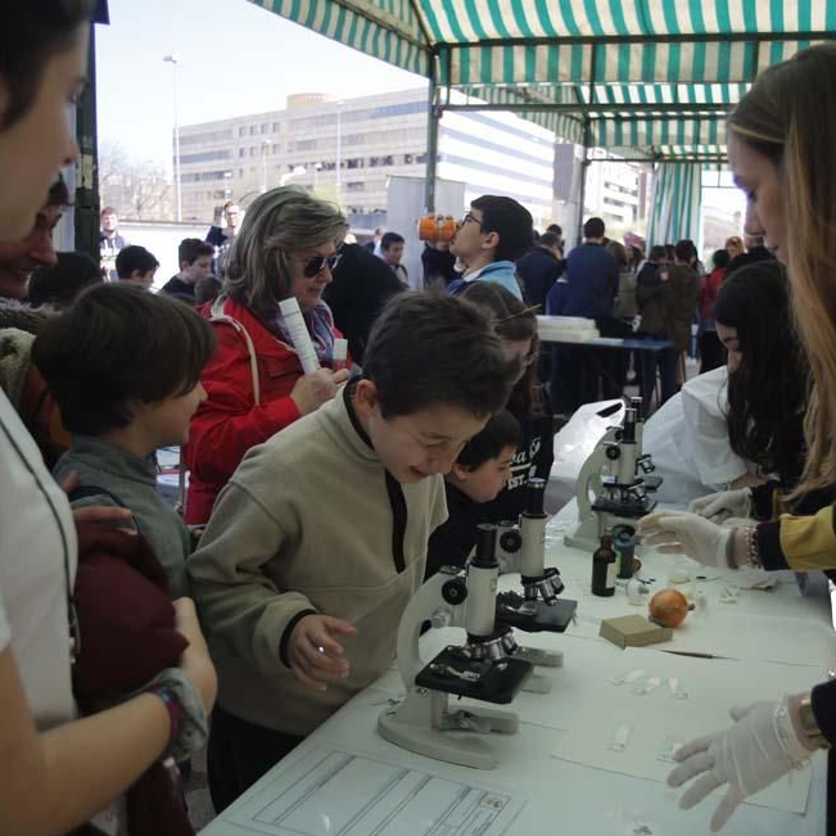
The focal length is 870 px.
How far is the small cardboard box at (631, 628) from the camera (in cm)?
172.9
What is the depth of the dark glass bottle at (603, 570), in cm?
200.8
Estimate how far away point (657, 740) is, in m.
1.304
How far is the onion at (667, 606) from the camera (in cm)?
180.6
